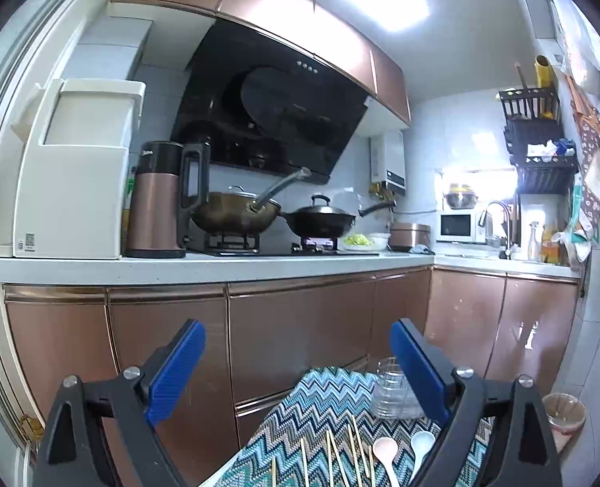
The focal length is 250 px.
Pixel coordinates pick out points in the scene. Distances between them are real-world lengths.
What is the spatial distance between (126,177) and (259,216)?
16.89 inches

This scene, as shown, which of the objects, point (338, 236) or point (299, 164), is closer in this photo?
point (338, 236)

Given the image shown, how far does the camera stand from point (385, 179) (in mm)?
1681

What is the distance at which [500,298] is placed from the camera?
0.927m

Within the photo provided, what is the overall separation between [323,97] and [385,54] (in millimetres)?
842

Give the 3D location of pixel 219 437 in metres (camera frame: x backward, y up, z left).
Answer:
(-0.486, -0.520, 0.216)

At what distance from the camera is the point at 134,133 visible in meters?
0.519

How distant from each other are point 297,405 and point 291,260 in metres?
0.361

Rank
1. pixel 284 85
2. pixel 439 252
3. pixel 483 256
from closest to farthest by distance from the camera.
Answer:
pixel 284 85, pixel 483 256, pixel 439 252

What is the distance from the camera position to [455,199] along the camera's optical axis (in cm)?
158.9

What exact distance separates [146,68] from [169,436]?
1.389 m

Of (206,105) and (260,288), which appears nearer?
(260,288)

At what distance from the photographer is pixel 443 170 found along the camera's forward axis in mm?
1702

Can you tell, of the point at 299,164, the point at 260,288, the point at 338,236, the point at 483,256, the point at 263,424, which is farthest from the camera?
the point at 483,256

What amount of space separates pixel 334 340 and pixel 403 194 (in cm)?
151.9

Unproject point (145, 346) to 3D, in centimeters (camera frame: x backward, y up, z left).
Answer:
(-39.3, -20.4, 31.0)

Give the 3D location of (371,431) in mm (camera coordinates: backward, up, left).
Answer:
(-396, -397, -154)

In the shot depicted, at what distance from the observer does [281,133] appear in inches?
36.22

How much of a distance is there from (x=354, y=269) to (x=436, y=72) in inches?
68.60

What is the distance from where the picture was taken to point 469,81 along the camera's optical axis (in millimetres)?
1283

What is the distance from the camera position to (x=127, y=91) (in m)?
0.340

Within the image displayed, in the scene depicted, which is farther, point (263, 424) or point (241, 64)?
point (241, 64)

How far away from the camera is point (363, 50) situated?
1088 millimetres
